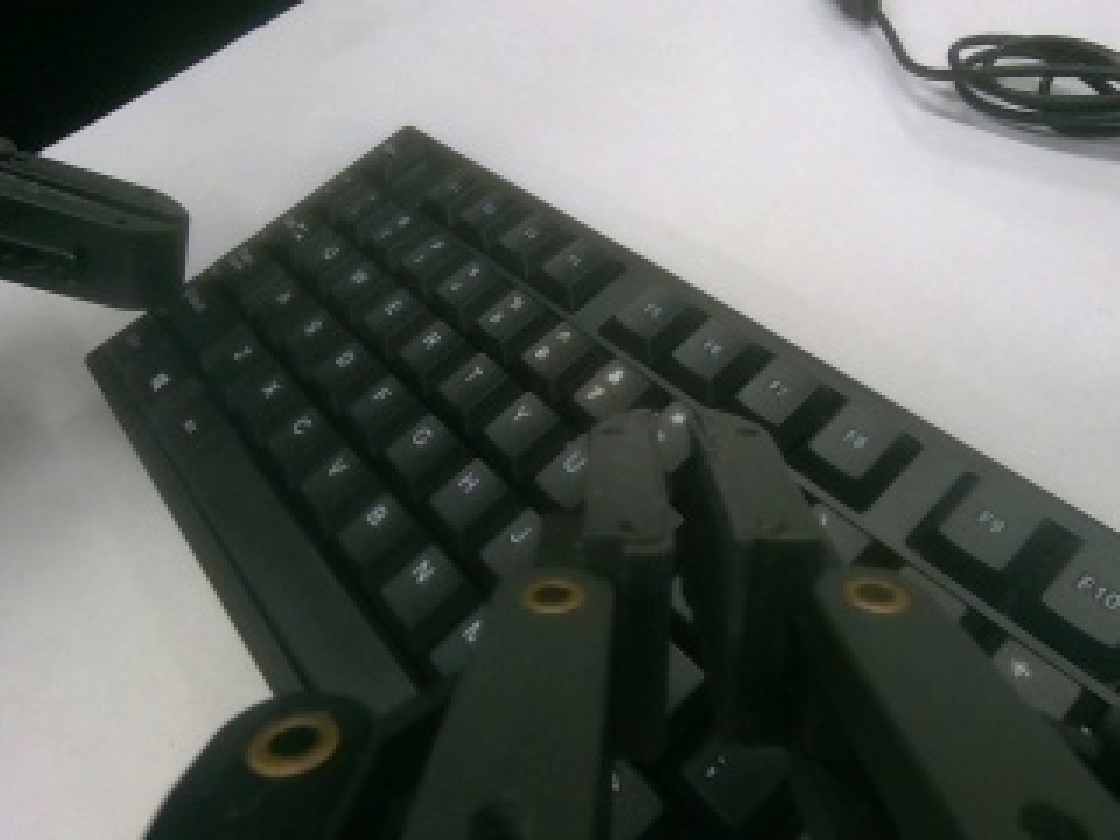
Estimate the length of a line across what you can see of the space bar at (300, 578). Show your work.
Real size: about 1.7 cm
Edges: (260, 608), (325, 561)
Apparent size = sqrt((325 - 260)^2 + (608 - 561)^2) = 80 px
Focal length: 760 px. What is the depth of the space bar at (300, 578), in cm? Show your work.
Distance from the camera = focal length * real size / apparent size = 760 * 1.7 / 80 = 16.1 cm
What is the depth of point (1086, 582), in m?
0.123
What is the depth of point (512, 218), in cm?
21.4
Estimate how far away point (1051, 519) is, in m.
0.131
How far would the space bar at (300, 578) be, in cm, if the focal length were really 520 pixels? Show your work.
Distance from the camera = focal length * real size / apparent size = 520 * 1.7 / 80 = 11.1 cm
